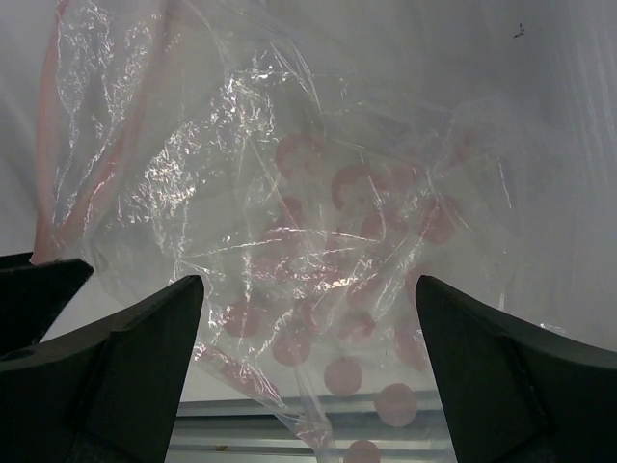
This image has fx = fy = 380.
**Question:** Of the bag at (318, 241) and the spot at (296, 329), which has the smaller depth?
**Answer:** the bag at (318, 241)

**Question:** Of the spot at (3, 279) and the spot at (602, 155), which has the smaller depth?
**Answer:** the spot at (602, 155)

**Question:** Of the spot at (277, 229) and the spot at (468, 231), which has the smaller depth?
**Answer:** the spot at (468, 231)

**Question:** Of the spot at (201, 238) and the spot at (20, 215), which has the smaller depth?
**Answer:** the spot at (201, 238)

**Question:** Between the bag at (318, 241) and the spot at (20, 215), how far is it?
**Answer:** 26.5 cm

